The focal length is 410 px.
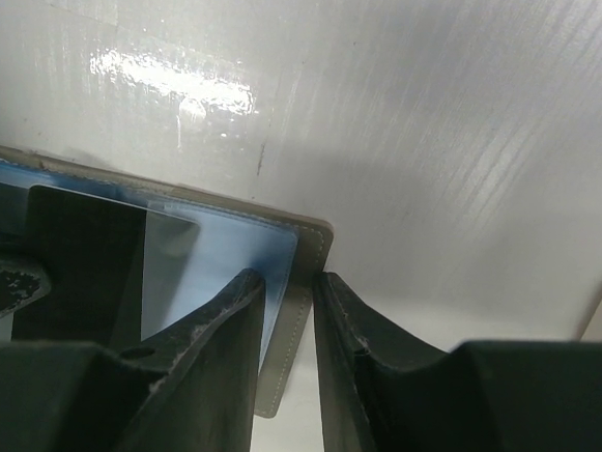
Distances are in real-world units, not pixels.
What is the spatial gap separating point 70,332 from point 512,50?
18.3 centimetres

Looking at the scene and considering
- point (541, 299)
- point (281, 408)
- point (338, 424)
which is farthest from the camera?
point (281, 408)

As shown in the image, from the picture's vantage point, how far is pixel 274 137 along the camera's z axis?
0.127 metres

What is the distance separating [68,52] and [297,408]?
178mm

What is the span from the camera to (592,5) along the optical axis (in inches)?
4.09

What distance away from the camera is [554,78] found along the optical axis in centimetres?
11.3

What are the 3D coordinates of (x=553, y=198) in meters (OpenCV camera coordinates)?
(0.082, -0.009, 0.133)

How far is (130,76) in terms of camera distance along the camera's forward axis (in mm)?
120

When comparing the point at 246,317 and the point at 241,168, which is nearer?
the point at 246,317

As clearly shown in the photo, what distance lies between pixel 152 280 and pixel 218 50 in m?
0.088

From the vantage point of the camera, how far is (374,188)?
5.29 inches

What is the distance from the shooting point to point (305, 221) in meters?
0.142

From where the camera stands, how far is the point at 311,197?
0.138 meters

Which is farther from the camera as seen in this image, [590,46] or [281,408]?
[281,408]

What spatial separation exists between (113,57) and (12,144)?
50mm

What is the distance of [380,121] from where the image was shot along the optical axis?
123mm

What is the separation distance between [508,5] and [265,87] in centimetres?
6.7

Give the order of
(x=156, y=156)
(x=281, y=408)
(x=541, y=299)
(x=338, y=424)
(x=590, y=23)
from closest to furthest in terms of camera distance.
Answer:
(x=338, y=424), (x=590, y=23), (x=156, y=156), (x=541, y=299), (x=281, y=408)

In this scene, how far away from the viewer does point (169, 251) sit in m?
0.149

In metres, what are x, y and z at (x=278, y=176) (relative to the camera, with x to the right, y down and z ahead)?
(-0.008, -0.016, 0.134)

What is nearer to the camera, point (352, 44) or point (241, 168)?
point (352, 44)

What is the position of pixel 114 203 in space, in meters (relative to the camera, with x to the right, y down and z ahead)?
(-0.063, -0.008, 0.136)

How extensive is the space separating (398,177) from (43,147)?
4.64 inches
